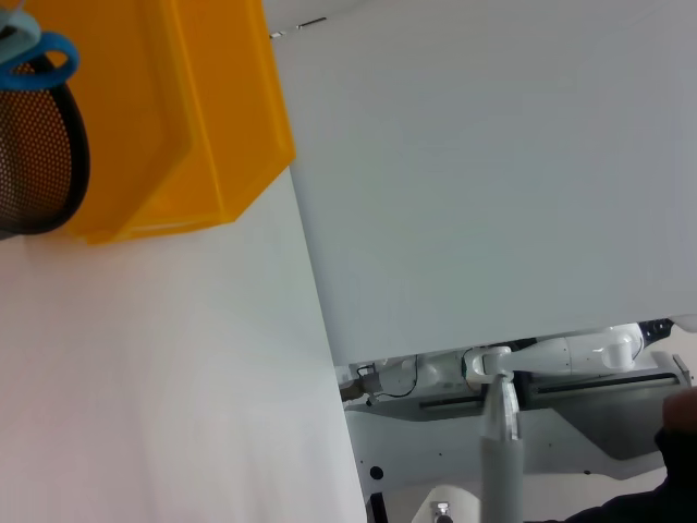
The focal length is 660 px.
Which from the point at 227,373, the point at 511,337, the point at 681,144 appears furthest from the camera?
the point at 511,337

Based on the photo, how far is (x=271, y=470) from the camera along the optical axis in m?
0.601

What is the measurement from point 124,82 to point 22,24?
0.385ft

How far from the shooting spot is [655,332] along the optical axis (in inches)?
77.65

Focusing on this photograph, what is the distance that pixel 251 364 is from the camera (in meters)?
0.602

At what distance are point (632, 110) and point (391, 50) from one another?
26.3 cm

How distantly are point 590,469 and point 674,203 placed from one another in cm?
145.8

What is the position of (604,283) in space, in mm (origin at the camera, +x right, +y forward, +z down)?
(282, 713, 21)

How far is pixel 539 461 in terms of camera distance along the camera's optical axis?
1.971 metres

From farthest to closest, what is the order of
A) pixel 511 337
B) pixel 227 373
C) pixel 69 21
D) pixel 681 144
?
pixel 511 337, pixel 681 144, pixel 227 373, pixel 69 21

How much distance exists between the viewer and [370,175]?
2.544 feet

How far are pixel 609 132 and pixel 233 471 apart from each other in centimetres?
49.7

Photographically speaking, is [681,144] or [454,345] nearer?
[681,144]

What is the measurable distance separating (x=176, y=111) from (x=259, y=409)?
1.098 feet

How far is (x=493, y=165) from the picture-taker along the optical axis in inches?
28.79

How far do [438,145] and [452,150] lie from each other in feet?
0.056

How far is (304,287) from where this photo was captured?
2.477 ft

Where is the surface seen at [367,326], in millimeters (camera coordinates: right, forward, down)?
(32, 801, 75)

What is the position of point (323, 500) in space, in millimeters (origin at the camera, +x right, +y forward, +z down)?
(-18, 692, 246)

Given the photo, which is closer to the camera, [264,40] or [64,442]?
[64,442]

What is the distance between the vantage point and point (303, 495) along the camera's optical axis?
25.62 inches

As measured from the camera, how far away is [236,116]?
469 mm

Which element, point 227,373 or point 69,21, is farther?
point 227,373
